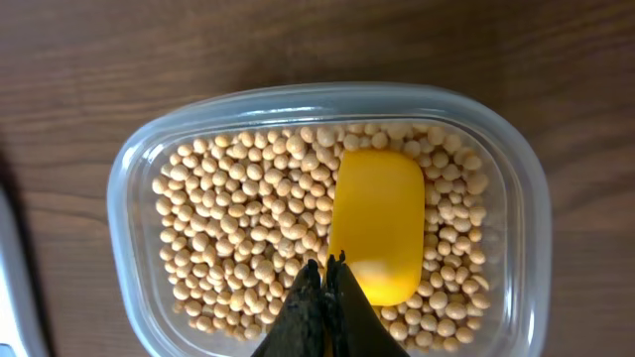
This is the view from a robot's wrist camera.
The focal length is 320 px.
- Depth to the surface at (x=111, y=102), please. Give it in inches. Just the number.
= 8
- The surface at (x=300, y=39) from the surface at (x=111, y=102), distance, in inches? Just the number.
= 5
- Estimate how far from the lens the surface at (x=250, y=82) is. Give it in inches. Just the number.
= 7
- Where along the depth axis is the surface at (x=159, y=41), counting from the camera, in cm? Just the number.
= 19
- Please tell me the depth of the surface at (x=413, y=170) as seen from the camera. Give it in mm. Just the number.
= 116
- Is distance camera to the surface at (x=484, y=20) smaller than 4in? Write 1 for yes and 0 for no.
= 0
